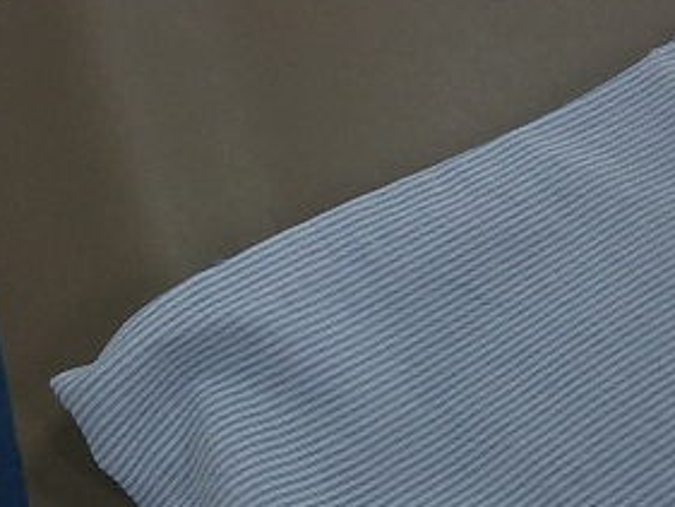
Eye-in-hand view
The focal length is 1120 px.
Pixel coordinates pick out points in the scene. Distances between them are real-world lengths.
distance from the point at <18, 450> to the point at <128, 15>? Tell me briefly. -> Around 167 mm, point to point.
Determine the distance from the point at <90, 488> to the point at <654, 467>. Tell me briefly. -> Close to 159 mm.
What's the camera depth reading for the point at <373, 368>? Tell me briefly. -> It's about 328 mm away.
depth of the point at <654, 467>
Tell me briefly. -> About 318 mm.
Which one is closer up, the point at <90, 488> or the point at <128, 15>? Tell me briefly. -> Going with the point at <90, 488>.
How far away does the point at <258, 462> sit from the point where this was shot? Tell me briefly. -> Maybe 309 mm.
